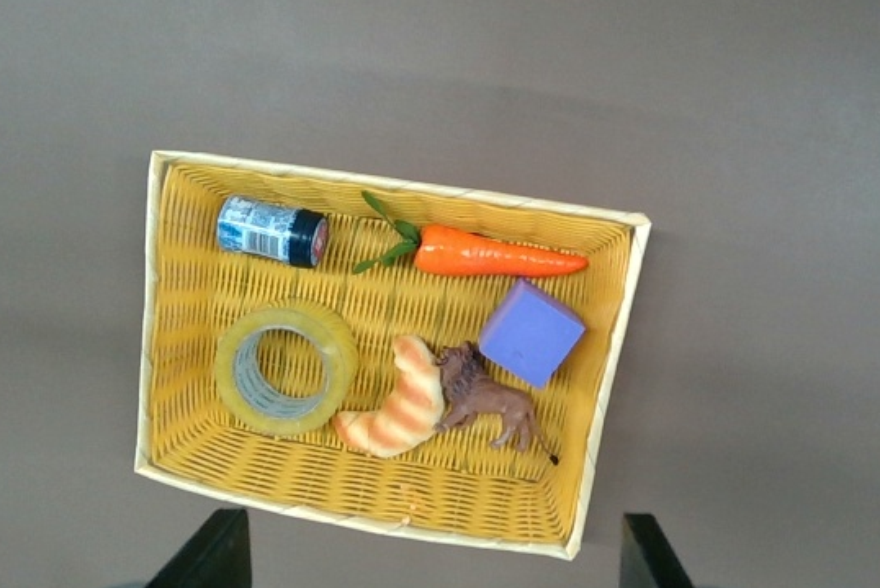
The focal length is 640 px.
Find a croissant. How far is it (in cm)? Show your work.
Position in the image: (386, 433)
Edges: (363, 451), (434, 359)
Size in the image = √((434 - 363)² + (451 - 359)²) = 116 px
Physical size ≈ 10.4 cm
Distance = focal length · physical size / size in the image = 640 · 10.4 / 116 = 57.4 cm
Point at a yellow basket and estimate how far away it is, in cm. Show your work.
Position in the image: (455, 490)
Edges: (145, 322), (610, 387)
Size in the image = √((610 - 145)² + (387 - 322)²) = 470 px
Physical size ≈ 38.1 cm
Distance = focal length · physical size / size in the image = 640 · 38.1 / 470 = 51.9 cm
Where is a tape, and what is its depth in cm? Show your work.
Position in the image: (273, 413)
Edges: (218, 383), (358, 357)
Size in the image = √((358 - 218)² + (383 - 357)²) = 142 px
Physical size ≈ 11.7 cm
Distance = focal length · physical size / size in the image = 640 · 11.7 / 142 = 52.7 cm
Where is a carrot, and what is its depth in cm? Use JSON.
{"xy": [444, 249], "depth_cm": 51.6}
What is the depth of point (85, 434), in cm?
60.1
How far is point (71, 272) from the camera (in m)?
0.57
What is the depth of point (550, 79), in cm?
52.6
